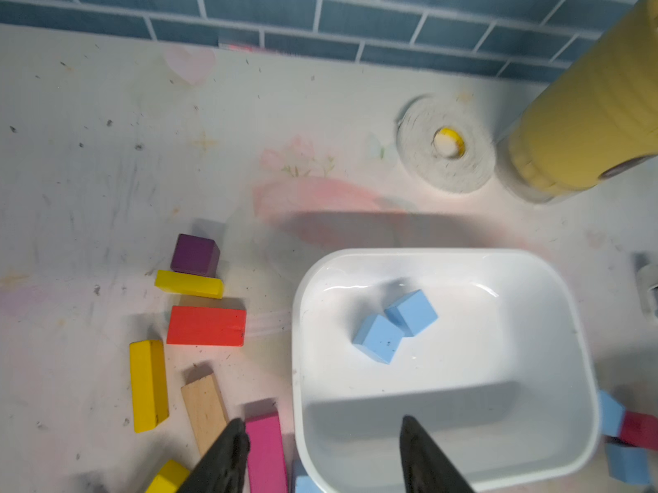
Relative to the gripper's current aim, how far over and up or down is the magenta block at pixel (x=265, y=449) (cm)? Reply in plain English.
Aiming the tool tip at the magenta block at pixel (x=265, y=449) without moving forward requires 4.6 cm left and 14.1 cm down.
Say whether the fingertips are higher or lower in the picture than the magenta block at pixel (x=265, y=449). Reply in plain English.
The fingertips are higher in the picture.
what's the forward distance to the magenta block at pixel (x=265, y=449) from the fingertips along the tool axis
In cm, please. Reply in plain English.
Along the tool axis, the magenta block at pixel (x=265, y=449) sits beyond the tool tip by 7.6 cm.
